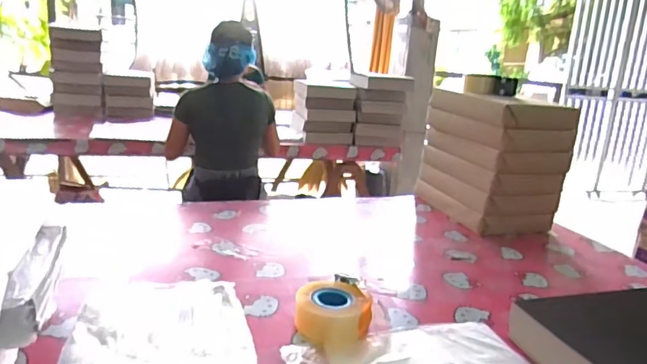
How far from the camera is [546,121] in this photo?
1.263m

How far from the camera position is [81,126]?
2567 millimetres

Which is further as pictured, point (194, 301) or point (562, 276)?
point (562, 276)

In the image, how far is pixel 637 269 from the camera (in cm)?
124.7

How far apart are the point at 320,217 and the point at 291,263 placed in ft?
1.263

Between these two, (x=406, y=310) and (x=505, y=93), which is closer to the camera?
(x=406, y=310)

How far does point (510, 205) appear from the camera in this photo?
1.351m

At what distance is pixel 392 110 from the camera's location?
2.461m

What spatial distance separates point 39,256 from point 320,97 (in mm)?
1799

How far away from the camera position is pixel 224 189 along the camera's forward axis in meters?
1.952

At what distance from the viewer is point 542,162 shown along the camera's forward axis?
133.0cm

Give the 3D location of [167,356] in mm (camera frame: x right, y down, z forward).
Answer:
(-220, 247, 695)

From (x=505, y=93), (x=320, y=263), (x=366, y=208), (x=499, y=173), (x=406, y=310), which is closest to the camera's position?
(x=406, y=310)

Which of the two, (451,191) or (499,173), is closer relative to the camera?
(499,173)

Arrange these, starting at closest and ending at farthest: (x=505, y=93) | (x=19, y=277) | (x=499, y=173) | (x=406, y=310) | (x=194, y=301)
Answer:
(x=19, y=277), (x=194, y=301), (x=406, y=310), (x=499, y=173), (x=505, y=93)

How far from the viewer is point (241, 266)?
107.0cm

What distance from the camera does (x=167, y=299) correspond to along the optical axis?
832mm

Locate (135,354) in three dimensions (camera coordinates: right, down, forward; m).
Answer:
(-0.267, 0.244, 0.696)

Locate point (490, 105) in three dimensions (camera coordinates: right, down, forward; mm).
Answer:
(446, -205, 1309)

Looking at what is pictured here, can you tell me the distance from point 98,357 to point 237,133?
143.3 centimetres

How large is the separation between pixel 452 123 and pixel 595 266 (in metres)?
0.548

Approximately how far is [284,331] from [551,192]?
927 mm
